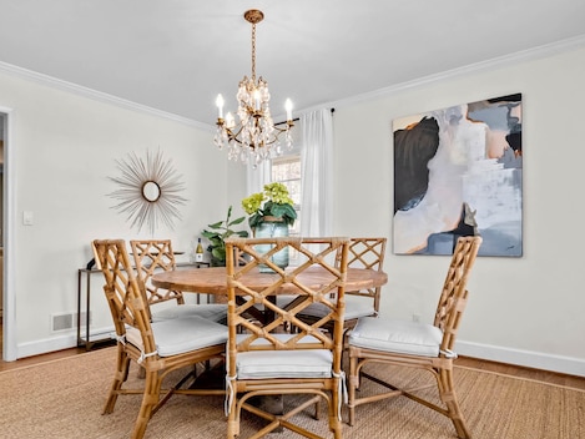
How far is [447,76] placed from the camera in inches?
135

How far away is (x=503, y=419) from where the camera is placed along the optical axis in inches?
80.9

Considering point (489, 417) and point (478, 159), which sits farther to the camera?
point (478, 159)

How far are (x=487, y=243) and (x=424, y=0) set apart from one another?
6.28 feet

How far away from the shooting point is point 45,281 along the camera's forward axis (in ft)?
10.8

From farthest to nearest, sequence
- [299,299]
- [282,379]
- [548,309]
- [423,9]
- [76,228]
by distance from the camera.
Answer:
[76,228], [548,309], [423,9], [299,299], [282,379]

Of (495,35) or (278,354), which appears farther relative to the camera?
(495,35)

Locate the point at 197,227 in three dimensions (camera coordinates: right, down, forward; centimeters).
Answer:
(-120, 11, 468)

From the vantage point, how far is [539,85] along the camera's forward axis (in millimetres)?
3054

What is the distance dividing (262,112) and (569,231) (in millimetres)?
2422

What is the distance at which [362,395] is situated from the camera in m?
2.35

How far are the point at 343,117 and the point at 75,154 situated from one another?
269 cm

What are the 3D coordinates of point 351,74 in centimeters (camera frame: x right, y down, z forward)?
(51, -127, 339)

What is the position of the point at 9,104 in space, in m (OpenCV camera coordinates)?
(-2.39, -0.97, 3.13)

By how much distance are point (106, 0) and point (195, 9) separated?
52cm

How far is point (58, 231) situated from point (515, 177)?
13.1 feet

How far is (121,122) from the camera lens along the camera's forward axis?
3.94 m

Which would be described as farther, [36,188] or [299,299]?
[36,188]

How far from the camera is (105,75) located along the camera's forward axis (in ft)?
10.9

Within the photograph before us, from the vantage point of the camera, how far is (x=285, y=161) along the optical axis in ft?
15.1

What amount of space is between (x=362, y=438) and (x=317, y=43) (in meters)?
2.58

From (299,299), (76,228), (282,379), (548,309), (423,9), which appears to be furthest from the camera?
(76,228)

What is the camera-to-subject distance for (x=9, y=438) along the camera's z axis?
177 centimetres
